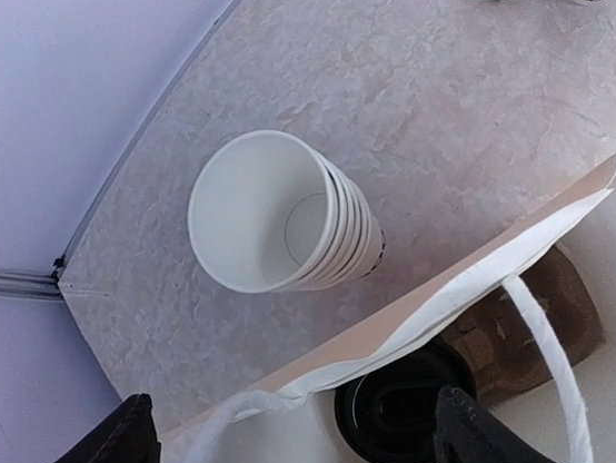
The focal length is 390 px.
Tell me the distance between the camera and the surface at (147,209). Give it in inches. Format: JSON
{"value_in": 20.1}
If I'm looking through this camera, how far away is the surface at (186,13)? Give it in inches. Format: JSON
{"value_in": 19.6}
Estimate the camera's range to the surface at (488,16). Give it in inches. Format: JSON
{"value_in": 14.2}
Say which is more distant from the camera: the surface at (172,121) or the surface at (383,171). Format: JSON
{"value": "surface at (172,121)"}
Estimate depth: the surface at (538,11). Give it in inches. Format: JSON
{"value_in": 13.3}
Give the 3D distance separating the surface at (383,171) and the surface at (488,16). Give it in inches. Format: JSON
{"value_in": 8.7}
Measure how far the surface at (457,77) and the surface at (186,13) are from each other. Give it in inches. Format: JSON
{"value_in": 15.4}
